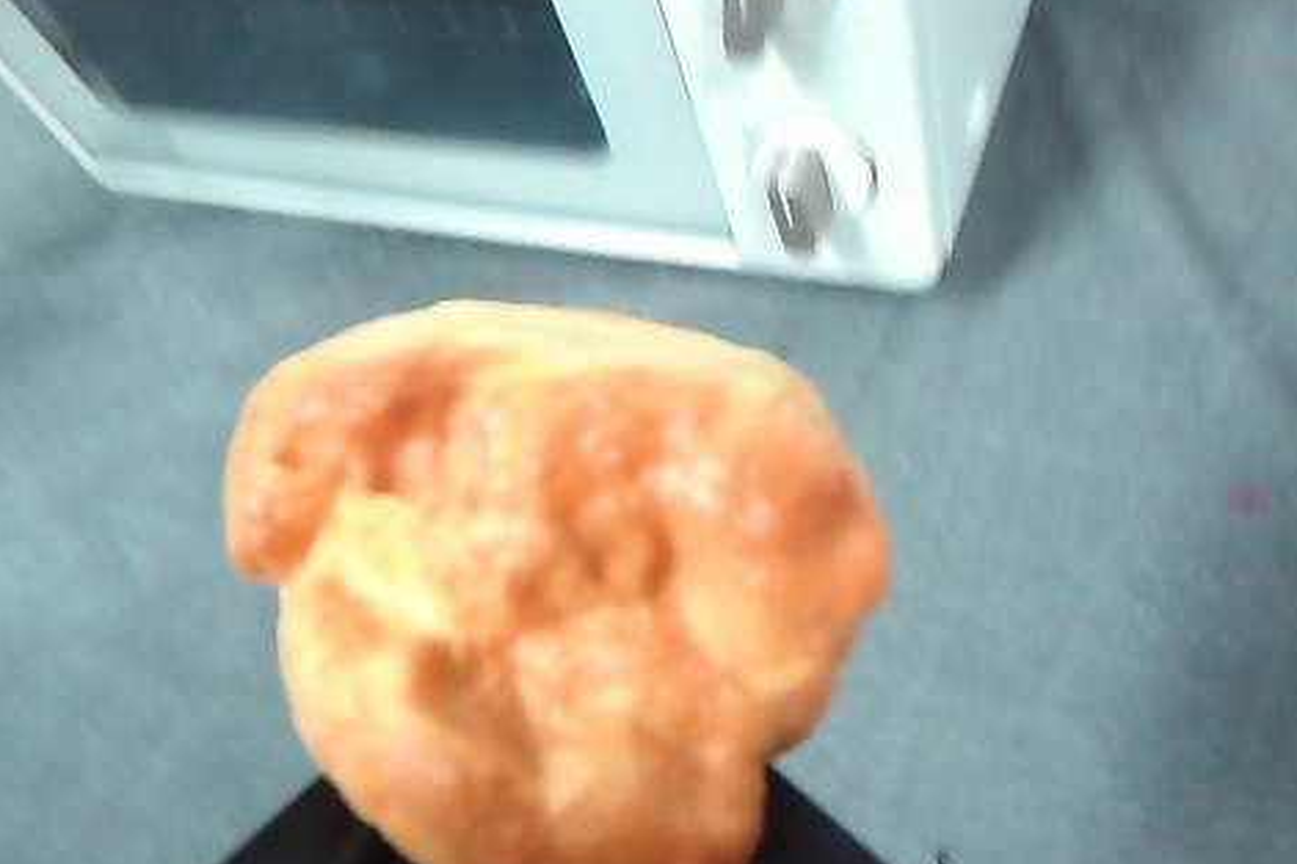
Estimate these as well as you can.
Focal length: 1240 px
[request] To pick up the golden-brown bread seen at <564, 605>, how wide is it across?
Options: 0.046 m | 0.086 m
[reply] 0.046 m
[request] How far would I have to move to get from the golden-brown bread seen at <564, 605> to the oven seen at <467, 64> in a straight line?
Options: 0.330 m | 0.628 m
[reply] 0.330 m
